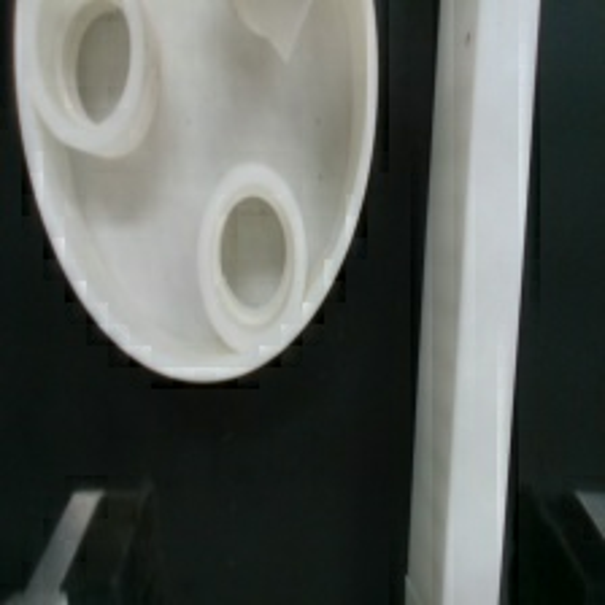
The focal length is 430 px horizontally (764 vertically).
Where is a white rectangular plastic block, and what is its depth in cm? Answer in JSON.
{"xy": [487, 60], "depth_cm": 13.3}
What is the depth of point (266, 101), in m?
0.149
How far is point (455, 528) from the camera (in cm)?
14.0
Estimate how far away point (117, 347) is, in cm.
15.2
